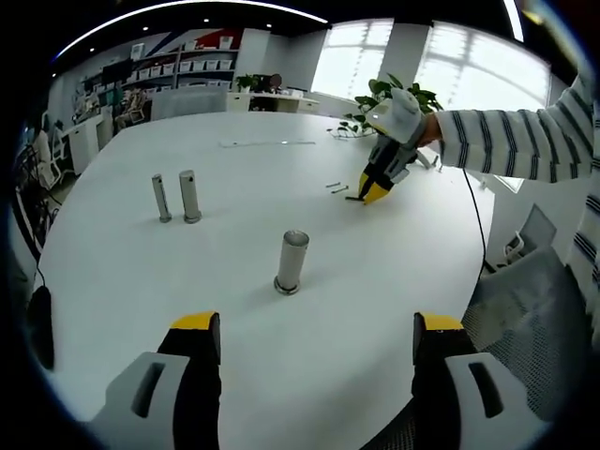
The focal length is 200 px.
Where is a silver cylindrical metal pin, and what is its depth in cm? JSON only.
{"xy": [294, 246], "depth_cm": 14.4}
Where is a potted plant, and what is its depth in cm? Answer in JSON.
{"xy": [245, 82], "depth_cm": 238.1}
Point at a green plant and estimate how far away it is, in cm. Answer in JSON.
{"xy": [380, 88], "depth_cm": 67.4}
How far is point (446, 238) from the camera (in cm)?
33.8
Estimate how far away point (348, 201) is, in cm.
34.7
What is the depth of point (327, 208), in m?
0.313
